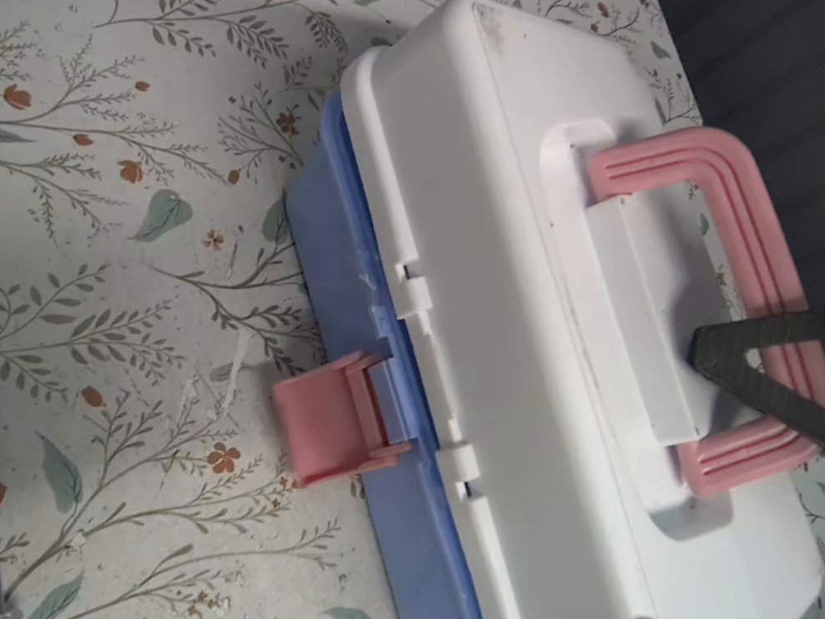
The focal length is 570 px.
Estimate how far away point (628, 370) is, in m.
0.211
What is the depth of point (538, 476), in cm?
19.5
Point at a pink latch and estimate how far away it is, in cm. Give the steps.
Location: (327, 404)
Opposite edges: (284, 434), (378, 407)
Size in the image = sqrt((378 - 284)^2 + (434 - 407)^2) = 98 px
Physical size: about 4.4 cm
Distance from the camera = focal length * physical size / size in the image = 570 * 4.4 / 98 = 25.6 cm
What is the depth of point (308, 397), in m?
0.244
